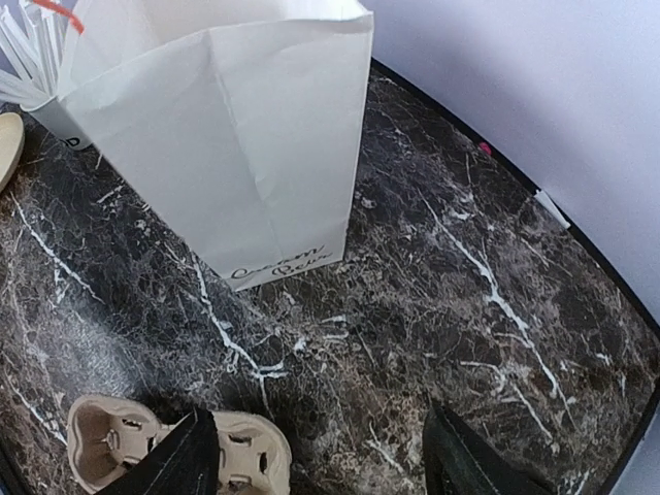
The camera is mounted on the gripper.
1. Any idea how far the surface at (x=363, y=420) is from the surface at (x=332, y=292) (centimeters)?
12.7
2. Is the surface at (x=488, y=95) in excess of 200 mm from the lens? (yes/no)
yes
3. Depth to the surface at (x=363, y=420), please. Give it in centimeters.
30.1
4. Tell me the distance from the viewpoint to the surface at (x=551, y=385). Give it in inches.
12.1
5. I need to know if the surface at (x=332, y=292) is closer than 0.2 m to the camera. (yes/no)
no
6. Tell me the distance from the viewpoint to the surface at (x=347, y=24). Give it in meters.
0.102
